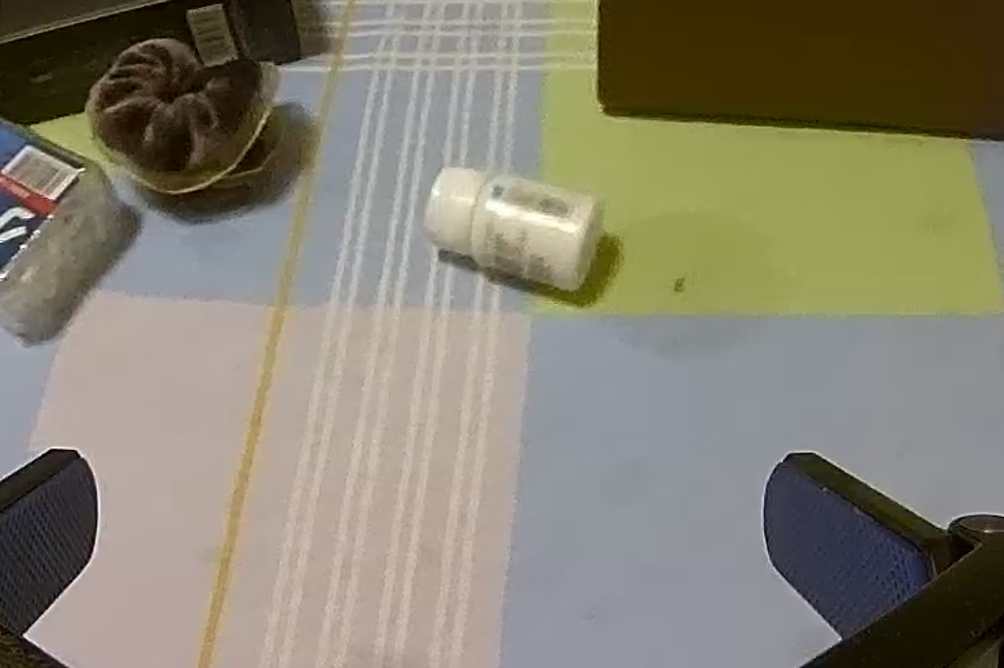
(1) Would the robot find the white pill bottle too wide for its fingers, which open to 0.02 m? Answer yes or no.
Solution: Yes.
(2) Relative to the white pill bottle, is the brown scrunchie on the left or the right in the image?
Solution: Left.
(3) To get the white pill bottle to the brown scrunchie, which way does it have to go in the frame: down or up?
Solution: Up.
